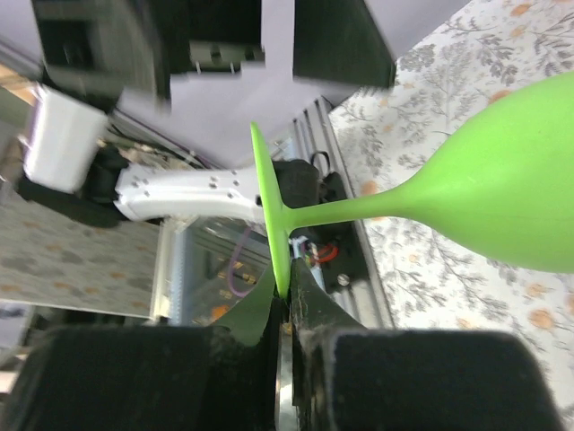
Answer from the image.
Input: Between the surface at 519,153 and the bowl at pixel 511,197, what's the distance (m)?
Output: Somewhere around 0.014 meters.
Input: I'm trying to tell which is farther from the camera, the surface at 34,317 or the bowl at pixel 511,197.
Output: That's the surface at 34,317.
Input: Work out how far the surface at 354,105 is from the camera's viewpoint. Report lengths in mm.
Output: Its depth is about 627 millimeters.
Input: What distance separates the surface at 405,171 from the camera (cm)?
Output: About 49.4 centimeters from the camera.
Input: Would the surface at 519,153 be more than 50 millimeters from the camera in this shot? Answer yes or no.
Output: yes
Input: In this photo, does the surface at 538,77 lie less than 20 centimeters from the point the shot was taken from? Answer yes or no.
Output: no
